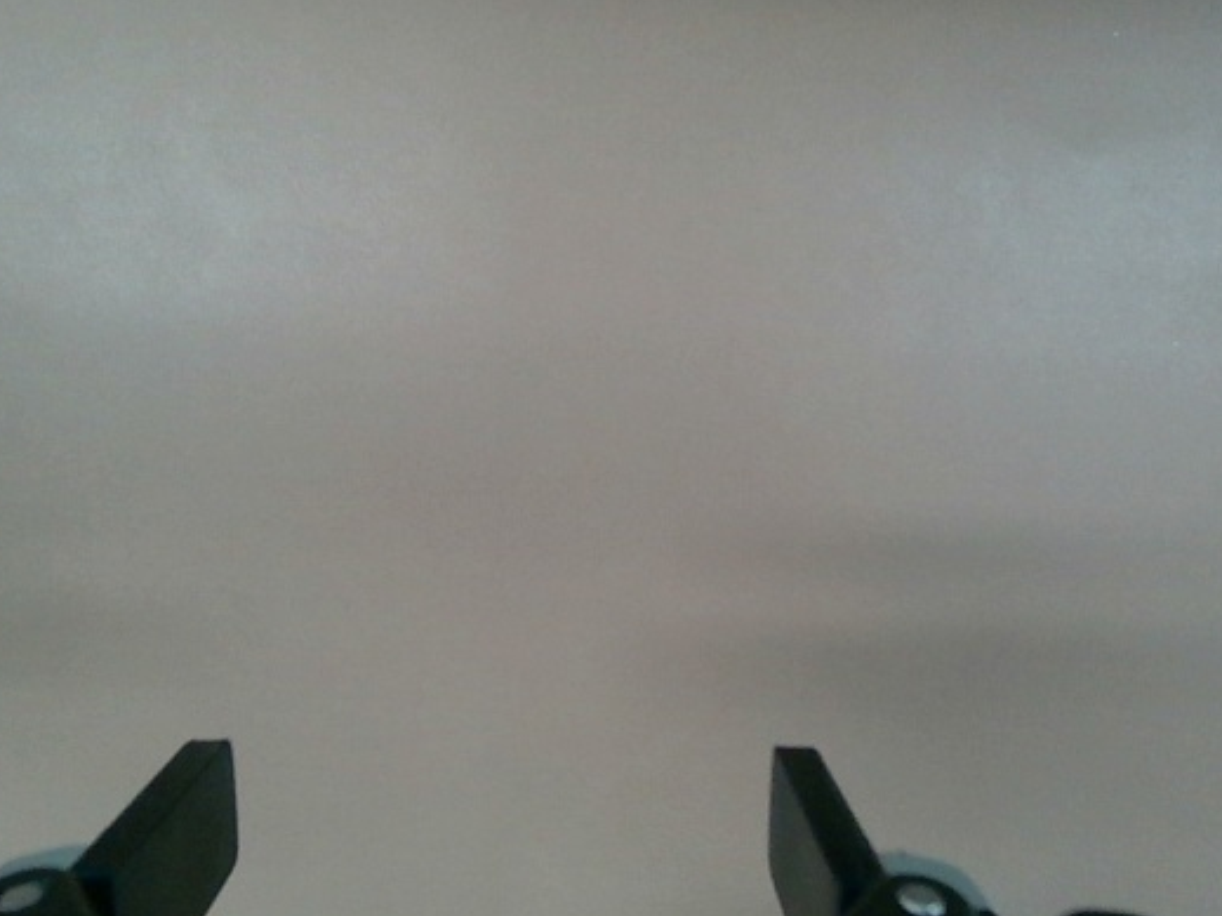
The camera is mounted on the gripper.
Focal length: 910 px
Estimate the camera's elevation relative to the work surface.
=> The camera is at 56.3 cm.
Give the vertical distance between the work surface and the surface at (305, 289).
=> It's 0.0 cm up.
